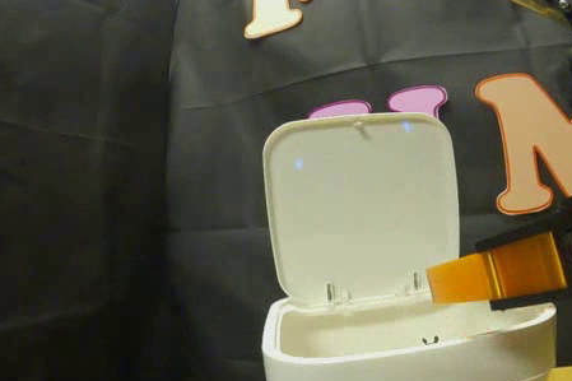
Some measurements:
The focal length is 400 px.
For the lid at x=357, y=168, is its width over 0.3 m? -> No.
